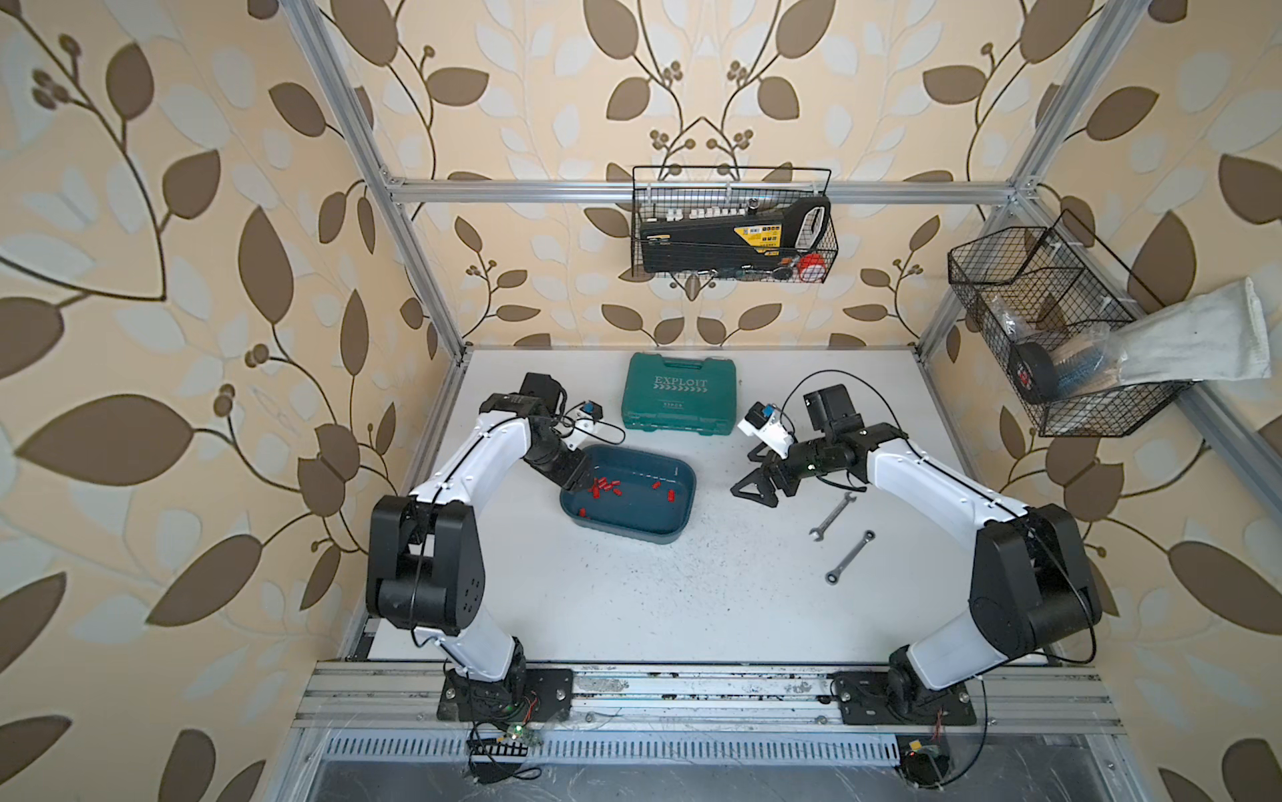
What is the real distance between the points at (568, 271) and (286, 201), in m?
0.51
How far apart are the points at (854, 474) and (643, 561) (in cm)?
42.2
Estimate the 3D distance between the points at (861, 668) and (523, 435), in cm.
64.6
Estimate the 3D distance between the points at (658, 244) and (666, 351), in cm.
43.3
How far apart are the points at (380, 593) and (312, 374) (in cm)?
46.9
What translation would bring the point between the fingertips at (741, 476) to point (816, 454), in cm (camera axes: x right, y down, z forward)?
9.6, -5.0, -11.0
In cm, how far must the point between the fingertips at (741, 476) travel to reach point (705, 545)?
15.9
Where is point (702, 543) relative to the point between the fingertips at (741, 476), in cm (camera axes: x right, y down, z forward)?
-6.4, 13.4, 5.7
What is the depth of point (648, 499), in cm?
97.5
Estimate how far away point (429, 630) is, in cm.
50.5
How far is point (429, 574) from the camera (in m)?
0.47
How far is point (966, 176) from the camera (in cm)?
92.7
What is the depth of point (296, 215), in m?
0.74
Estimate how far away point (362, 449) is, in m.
0.90
